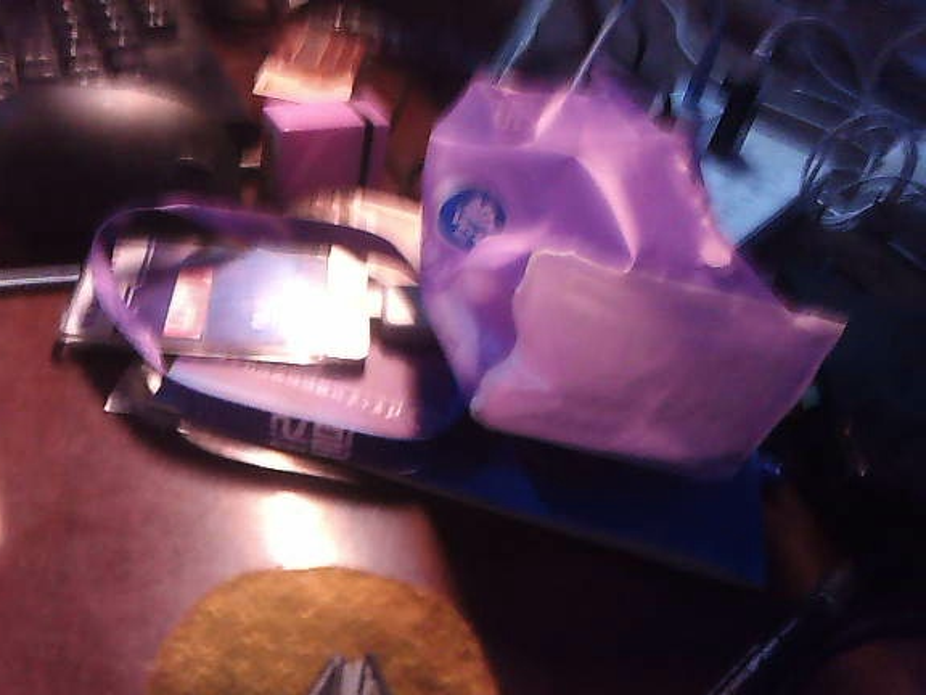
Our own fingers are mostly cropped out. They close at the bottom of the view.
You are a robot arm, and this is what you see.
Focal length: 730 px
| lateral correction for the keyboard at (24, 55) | left |
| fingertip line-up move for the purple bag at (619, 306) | right: 5.8 centimeters; up: 0.0 centimeters |
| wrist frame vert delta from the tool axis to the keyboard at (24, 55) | up: 3.3 centimeters |
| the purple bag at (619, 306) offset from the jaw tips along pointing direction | 11.0 centimeters |
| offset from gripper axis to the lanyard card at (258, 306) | left: 5.6 centimeters; down: 3.6 centimeters |
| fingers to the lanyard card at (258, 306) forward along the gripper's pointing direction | 18.4 centimeters |
